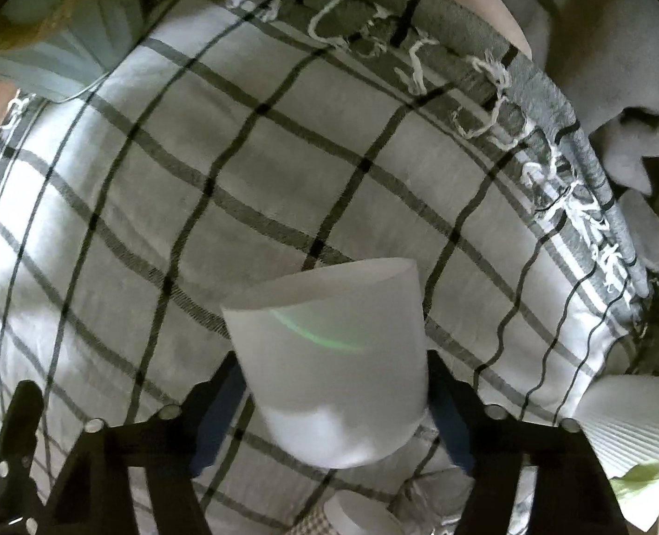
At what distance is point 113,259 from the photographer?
0.377ft

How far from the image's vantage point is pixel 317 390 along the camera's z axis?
73mm

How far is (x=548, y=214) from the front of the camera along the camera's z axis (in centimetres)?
14.9

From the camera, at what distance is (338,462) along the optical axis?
7.9 centimetres

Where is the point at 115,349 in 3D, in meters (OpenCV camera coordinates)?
(-0.112, 0.041, 0.114)

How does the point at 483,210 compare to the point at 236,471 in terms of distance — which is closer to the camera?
the point at 236,471

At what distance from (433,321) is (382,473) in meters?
0.098

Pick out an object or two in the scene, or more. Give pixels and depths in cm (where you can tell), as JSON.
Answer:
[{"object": "checked paper cup", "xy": [351, 534]}, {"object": "plaid cloth", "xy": [244, 183], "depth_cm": 12.7}]

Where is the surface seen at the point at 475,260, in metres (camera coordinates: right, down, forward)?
(0.082, -0.005, 0.146)

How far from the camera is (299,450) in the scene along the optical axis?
81 millimetres

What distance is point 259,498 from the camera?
0.407ft

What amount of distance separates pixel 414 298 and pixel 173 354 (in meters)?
0.113

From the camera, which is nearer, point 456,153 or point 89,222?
point 89,222

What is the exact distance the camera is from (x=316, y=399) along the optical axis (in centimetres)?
7.4

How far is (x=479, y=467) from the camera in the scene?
0.051m

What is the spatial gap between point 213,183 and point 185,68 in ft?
0.265

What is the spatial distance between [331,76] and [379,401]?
15.7cm
